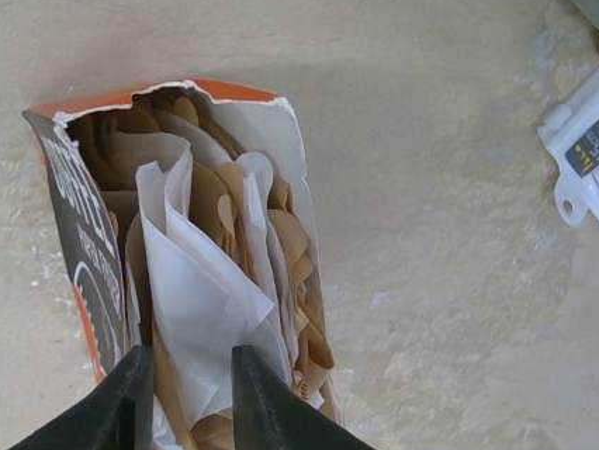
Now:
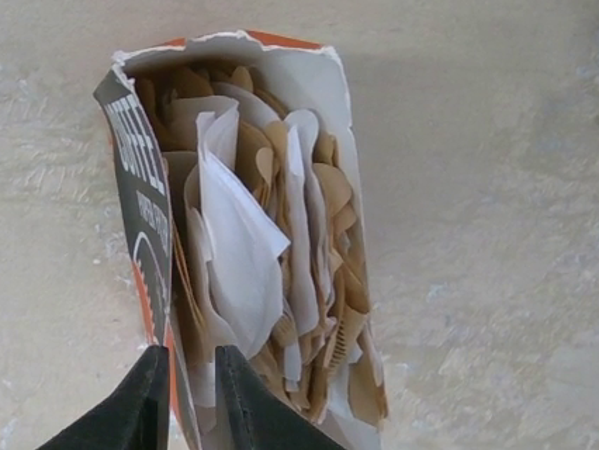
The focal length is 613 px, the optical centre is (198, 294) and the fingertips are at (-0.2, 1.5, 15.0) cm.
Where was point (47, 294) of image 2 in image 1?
out of view
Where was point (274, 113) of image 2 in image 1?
[225, 152]
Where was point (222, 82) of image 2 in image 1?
[164, 111]
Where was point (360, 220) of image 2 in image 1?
[316, 265]
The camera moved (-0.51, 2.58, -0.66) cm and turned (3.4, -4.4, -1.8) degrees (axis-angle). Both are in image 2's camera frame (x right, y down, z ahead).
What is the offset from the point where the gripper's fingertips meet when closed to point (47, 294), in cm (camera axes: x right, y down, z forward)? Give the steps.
In image 1: out of view, so can't triangulate
Estimated depth ~ 29.7 cm
Right of the camera = (x - centre x) * depth / focal length = (47 - 198) * 29.7 / 613 = -7.3 cm
Down from the camera = (y - centre y) * depth / focal length = (294 - 294) * 29.7 / 613 = 0.0 cm
From the fingertips = (right, down, depth) - fingertips = (-7.3, 0.0, 29.7) - (-0.2, 1.5, 15.0) = (-7.1, -1.5, 14.7) cm
Between the fingers? no
